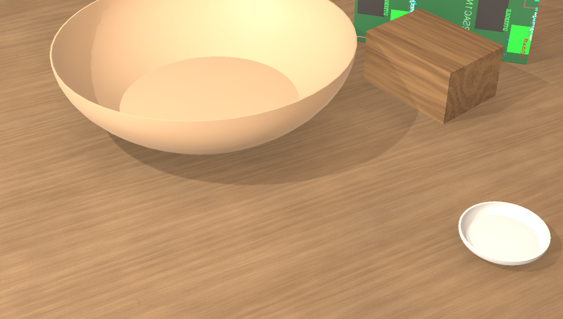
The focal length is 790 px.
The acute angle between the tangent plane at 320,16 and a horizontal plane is 69°.
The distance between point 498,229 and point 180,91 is 0.256 m.
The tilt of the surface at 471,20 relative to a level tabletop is 90°.
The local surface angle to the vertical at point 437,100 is 0°.
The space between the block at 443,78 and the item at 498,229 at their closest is 0.096 m.
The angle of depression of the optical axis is 37°.
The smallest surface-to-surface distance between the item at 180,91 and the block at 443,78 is 0.018 m.
